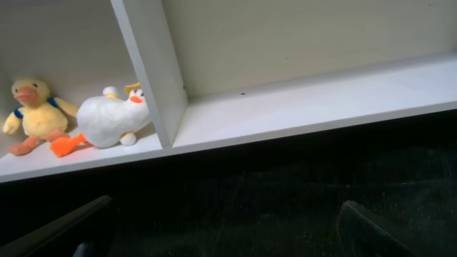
Q: In relation to the white divider at (140, 14), is the yellow plush duck at (40, 115) right or left in the image?
A: left
Q: To get to the white duck plush at (111, 118), must the yellow plush duck at (40, 115) move right or left in the picture?
A: right
Q: Down or up in the picture: which way must the white divider at (140, 14) go to end up at the yellow plush duck at (40, 115)?
A: down
Q: When the white duck plush at (111, 118) is moved to the white divider at (140, 14), is the motion up or down in the image?
A: up
Q: Would advancing the gripper 400 millimetres along its pointing direction carry the fingertips beyond the point level with the white divider at (140, 14)?
A: yes
